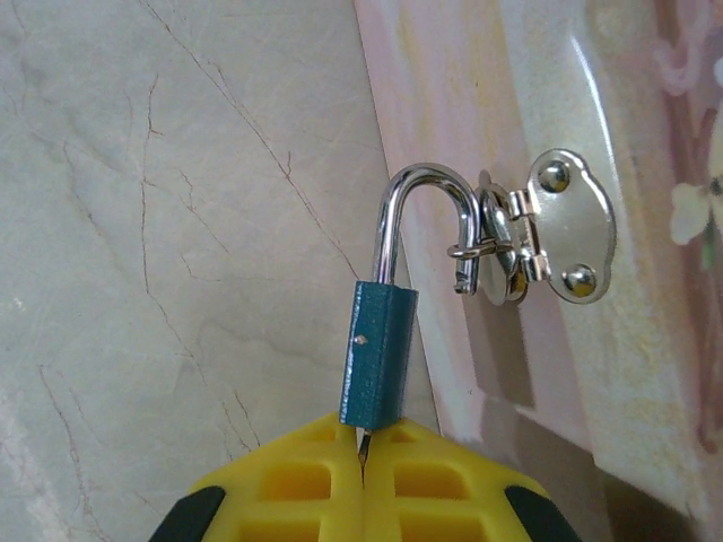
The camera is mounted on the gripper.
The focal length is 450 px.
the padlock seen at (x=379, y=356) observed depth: 3 in
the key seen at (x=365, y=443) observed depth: 3 in
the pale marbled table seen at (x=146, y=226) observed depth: 5 in
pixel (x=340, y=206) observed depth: 5 in
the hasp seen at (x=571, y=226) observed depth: 2 in
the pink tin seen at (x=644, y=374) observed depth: 2 in
